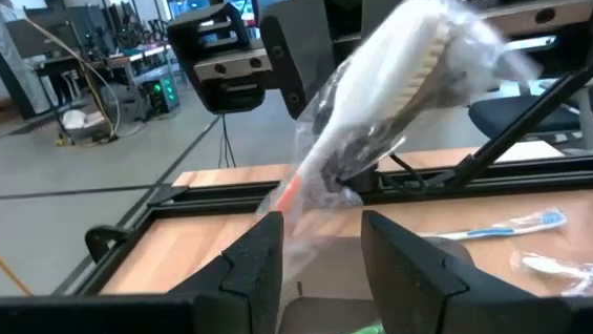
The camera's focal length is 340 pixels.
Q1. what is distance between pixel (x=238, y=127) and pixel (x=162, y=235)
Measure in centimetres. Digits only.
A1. 313

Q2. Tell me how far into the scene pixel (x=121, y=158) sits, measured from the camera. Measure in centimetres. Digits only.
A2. 338

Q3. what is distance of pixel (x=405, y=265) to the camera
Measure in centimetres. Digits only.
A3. 7

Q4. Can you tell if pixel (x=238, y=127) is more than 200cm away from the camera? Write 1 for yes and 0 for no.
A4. 1

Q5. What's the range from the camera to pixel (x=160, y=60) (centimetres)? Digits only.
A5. 501

